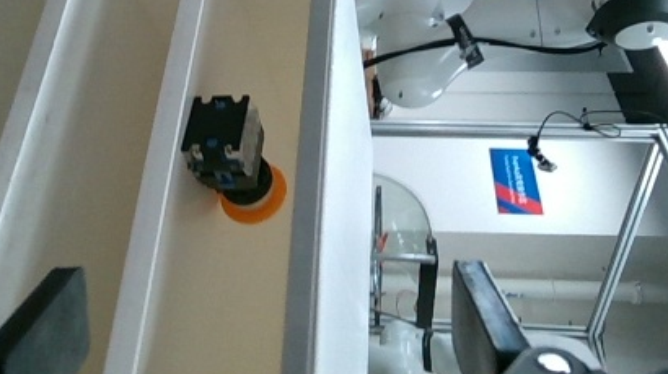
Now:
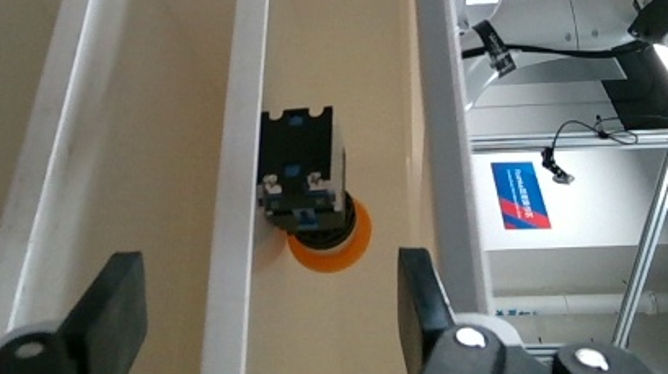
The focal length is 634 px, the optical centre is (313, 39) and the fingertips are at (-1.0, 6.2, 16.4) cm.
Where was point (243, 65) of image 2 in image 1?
[176, 62]
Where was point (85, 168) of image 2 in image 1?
[59, 130]
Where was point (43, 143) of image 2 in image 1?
[24, 112]
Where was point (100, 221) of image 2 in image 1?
[70, 169]
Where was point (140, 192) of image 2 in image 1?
[104, 152]
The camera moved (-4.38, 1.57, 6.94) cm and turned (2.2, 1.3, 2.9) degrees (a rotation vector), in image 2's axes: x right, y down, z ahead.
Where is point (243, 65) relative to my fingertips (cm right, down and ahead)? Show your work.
Same point in image 1: (176, 62)
Lens distortion: small
With the camera's turn undone = (176, 62) rotated by (-2.2, -1.3, -2.9) degrees = (163, 94)
Shift in x = 163 - 243 = -80 px
Pixels from centre = 163 - 313 = -150 px
Depth = (focal length * move right - pixels from centre * move ahead) / shift = (634 * (-4.38) - (-150) * 6.94) / (-80) = (-2776.92 - (-1041)) / (-80) = -1735.92 / (-80) = 21.7 cm
Right of the camera = (x - centre x) * depth / focal length = (243 - 313) * 21.7 / 634 = -2.4 cm
Down from the camera = (y - centre y) * depth / focal length = (65 - 39) * 21.7 / 634 = 0.9 cm
From the fingertips = (right, down, depth) - fingertips = (-2.4, 0.9, 21.7) - (-1.0, 6.2, 16.4) = (-1.4, -5.3, 5.3) cm
Would the fingertips close on that exact spot? no
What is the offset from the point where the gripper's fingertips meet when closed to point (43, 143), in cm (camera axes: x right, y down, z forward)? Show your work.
Same point in image 1: (24, 112)
Lens distortion: small
With the camera's turn undone = (24, 112) rotated by (-2.2, -1.3, -2.9) degrees = (10, 153)
Shift in x = 10 - 43 = -33 px
Pixels from centre = 10 - 313 = -303 px
Depth = (focal length * move right - pixels from centre * move ahead) / shift = (634 * (-4.38) - (-303) * 6.94) / (-33) = (-2776.92 - (-2102.82)) / (-33) = -674.1 / (-33) = 20.4 cm
Right of the camera = (x - centre x) * depth / focal length = (43 - 313) * 20.4 / 634 = -8.7 cm
Down from the camera = (y - centre y) * depth / focal length = (143 - 39) * 20.4 / 634 = 3.3 cm
From the fingertips = (right, down, depth) - fingertips = (-8.7, 3.3, 20.4) - (-1.0, 6.2, 16.4) = (-7.7, -2.9, 4.0) cm
Would the fingertips close on that exact spot? no
